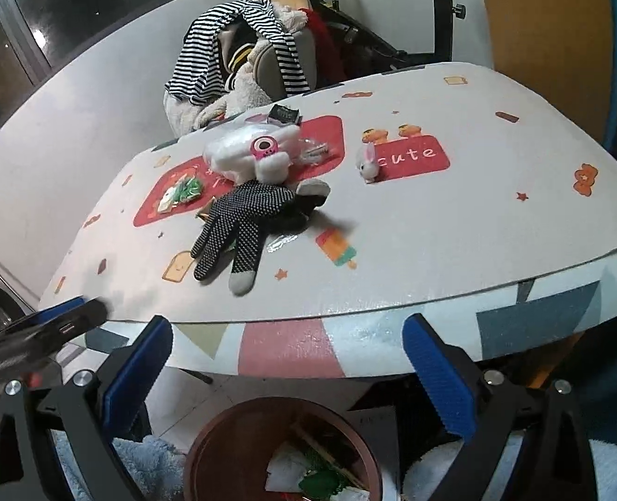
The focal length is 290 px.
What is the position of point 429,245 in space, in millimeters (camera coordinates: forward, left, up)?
(219, -99, 4)

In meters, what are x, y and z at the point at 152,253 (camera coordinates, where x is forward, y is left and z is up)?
(0.353, 0.214, -0.005)

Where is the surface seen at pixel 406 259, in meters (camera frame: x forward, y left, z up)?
(0.219, -0.078, -0.007)

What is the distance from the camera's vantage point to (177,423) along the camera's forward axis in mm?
674

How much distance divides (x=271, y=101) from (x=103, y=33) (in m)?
0.983

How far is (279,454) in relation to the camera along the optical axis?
42.7 cm

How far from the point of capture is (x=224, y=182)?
40.6cm

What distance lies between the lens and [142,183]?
0.553 metres

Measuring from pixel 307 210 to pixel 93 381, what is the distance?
0.241m

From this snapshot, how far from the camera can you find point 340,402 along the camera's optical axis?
608 mm

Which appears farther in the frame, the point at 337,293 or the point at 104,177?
the point at 104,177

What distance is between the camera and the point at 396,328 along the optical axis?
19.0 cm

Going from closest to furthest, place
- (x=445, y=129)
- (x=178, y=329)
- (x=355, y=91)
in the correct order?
(x=178, y=329) < (x=445, y=129) < (x=355, y=91)

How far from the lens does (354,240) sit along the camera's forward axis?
250 mm

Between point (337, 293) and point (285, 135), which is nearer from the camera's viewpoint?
point (337, 293)

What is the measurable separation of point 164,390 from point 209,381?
0.615ft

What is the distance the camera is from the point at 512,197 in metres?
0.214

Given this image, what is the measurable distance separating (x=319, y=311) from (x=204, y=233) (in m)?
0.164

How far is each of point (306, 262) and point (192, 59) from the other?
3.244 ft

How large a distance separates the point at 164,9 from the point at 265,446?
1.553 metres

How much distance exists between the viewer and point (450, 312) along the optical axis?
0.593ft

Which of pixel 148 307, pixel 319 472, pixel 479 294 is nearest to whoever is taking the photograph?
pixel 479 294

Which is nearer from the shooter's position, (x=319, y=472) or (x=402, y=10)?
(x=319, y=472)
